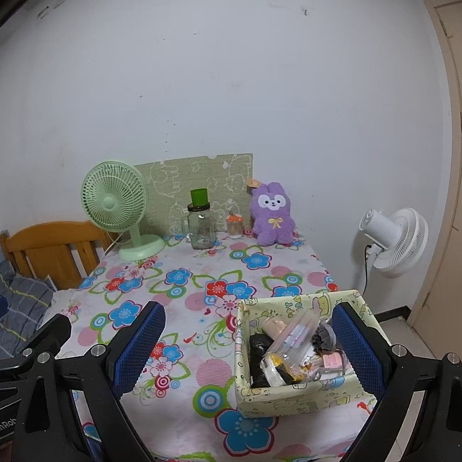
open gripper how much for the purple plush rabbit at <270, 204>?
Roughly 4.6 inches.
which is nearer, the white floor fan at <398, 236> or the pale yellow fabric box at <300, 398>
The pale yellow fabric box.
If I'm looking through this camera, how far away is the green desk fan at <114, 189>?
Roughly 19.5 inches.
